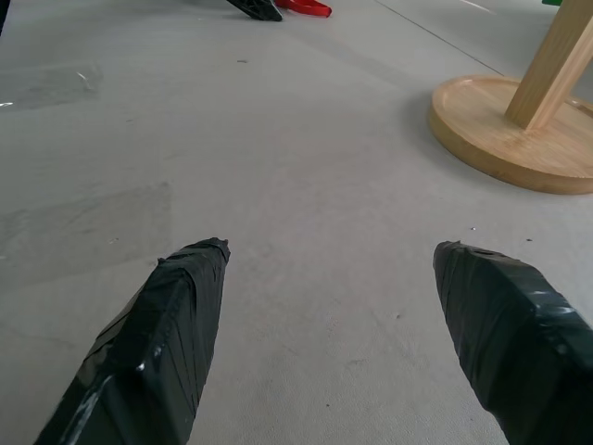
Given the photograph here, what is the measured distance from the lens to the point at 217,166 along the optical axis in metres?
0.205

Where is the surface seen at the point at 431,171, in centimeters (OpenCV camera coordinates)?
(8.3, -3.0, 21.8)

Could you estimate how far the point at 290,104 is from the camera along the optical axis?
10.19 inches

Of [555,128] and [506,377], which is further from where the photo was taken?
[555,128]

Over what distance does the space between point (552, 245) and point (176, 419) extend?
0.637ft

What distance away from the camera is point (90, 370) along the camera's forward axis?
0.055 meters

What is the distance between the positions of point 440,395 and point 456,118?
183mm

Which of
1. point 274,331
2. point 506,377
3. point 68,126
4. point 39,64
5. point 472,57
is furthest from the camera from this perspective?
point 472,57

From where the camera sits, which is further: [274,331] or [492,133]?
[492,133]

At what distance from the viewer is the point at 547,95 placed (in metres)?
0.221

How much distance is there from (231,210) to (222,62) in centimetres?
17.2

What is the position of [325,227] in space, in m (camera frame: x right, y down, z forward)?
(0.017, 0.002, 0.180)

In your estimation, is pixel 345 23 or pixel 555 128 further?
pixel 345 23

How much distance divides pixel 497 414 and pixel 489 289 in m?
0.024

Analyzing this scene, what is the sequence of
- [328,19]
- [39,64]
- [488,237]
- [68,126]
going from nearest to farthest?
[488,237] → [68,126] → [39,64] → [328,19]

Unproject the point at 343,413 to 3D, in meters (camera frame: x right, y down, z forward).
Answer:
(0.017, 0.063, 0.120)

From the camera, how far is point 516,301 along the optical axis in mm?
66

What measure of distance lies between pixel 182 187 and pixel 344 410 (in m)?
0.130

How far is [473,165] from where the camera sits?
224mm

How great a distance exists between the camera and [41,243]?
15.8 centimetres

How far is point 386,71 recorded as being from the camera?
1.017 ft

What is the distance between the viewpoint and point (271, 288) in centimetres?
15.3

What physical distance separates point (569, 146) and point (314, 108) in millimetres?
165
